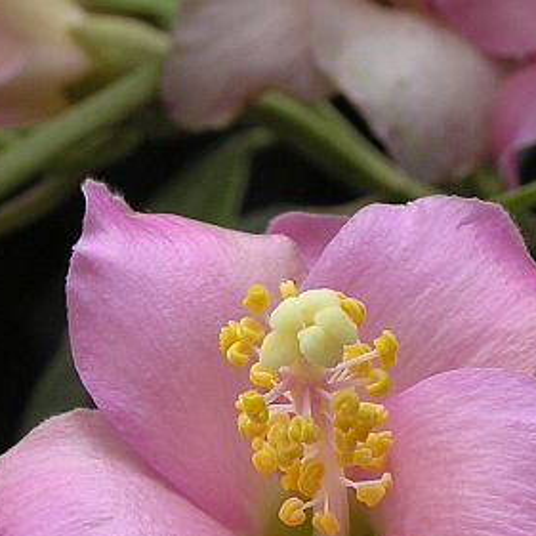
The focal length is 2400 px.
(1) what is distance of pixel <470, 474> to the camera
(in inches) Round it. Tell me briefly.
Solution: Roughly 8 inches.
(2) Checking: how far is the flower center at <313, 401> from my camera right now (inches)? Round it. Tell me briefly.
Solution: Its depth is about 9 inches.
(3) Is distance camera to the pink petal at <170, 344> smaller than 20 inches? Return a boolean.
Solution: True
